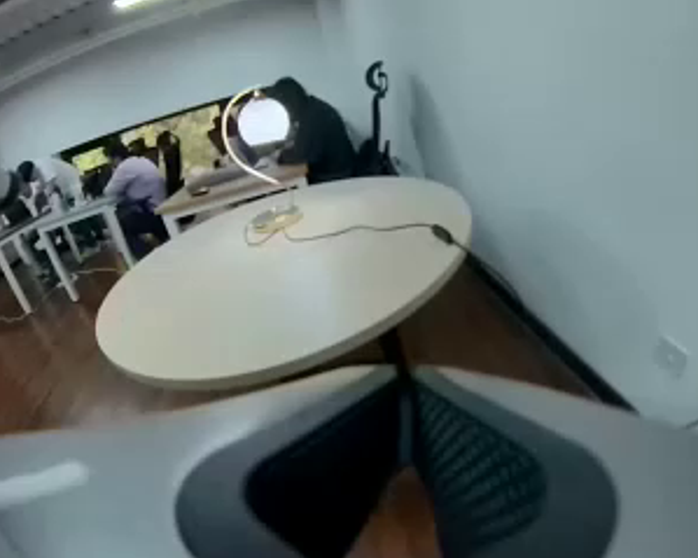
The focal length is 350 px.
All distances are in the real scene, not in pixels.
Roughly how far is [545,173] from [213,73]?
13.982 feet

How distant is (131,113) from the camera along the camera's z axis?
3897mm

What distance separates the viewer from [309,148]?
1.750 metres

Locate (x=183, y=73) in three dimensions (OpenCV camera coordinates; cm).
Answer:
(-213.1, -241.5, 373.3)

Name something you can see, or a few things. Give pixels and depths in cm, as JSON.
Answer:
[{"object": "lamp", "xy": [264, 122], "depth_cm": 87.3}, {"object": "table", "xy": [278, 283], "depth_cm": 71.2}]

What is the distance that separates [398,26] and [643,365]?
1971 mm

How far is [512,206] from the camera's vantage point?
1.170 metres

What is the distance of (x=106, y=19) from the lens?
9.660ft

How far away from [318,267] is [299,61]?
4.042 meters

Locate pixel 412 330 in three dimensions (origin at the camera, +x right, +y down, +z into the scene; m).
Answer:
(0.281, 0.238, 1.595)

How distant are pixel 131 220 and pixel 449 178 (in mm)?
2674

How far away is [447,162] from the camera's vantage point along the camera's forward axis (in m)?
1.647

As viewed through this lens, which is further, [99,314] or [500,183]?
[500,183]

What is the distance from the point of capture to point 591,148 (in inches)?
26.94

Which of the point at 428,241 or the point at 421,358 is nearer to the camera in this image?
the point at 428,241

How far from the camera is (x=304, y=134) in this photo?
1752 millimetres

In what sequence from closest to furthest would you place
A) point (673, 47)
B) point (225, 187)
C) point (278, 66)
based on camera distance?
point (673, 47) → point (225, 187) → point (278, 66)

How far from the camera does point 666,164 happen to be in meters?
0.494
